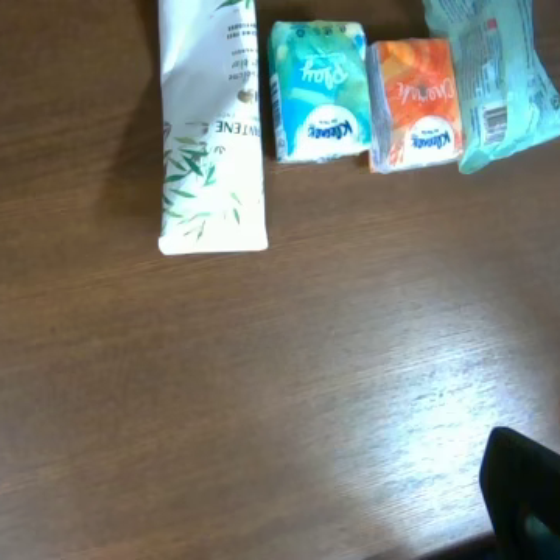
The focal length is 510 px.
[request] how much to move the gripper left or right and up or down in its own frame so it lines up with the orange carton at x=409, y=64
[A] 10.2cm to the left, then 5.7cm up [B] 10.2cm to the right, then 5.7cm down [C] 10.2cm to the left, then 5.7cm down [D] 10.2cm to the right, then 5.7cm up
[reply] D
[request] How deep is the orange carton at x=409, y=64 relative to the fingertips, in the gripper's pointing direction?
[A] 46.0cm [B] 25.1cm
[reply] B
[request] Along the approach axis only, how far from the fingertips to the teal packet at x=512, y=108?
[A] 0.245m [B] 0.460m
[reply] A
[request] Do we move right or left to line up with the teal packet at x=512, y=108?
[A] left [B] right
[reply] B
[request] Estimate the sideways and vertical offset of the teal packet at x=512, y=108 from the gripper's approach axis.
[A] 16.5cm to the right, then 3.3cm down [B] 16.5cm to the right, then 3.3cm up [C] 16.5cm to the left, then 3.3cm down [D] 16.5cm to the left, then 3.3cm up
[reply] B
